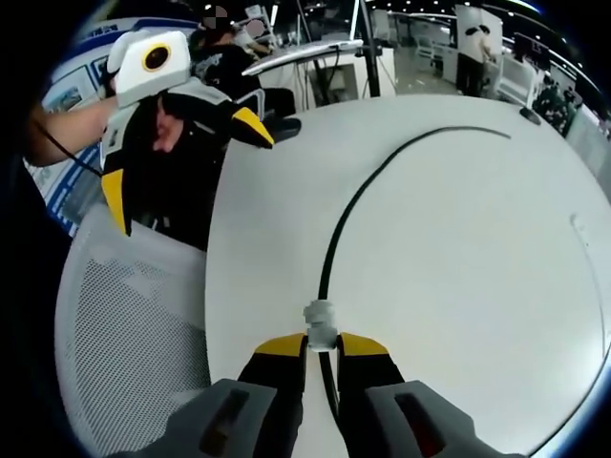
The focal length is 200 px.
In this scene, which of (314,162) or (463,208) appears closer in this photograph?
(463,208)

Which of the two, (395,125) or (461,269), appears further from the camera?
(395,125)

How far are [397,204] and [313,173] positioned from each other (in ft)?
0.40

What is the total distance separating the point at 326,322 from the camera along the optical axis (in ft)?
0.36

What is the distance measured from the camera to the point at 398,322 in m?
0.15

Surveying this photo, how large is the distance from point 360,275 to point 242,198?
19.2 centimetres

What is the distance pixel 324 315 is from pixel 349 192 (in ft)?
0.53

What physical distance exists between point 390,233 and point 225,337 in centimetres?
19.8

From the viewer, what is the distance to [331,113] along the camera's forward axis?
0.36 m

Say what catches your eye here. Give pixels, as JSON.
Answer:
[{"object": "cable", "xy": [336, 230]}]

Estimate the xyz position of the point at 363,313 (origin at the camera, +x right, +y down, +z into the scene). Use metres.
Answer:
(0.041, 0.066, 0.160)

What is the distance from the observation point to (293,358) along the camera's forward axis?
7.7cm

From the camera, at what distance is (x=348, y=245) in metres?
0.20

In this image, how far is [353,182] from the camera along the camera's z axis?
241mm

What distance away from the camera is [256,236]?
22.9 cm

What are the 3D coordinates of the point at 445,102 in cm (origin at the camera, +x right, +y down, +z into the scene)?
(32.7, -33.6, 34.2)

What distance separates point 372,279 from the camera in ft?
0.57

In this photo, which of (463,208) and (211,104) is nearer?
(211,104)
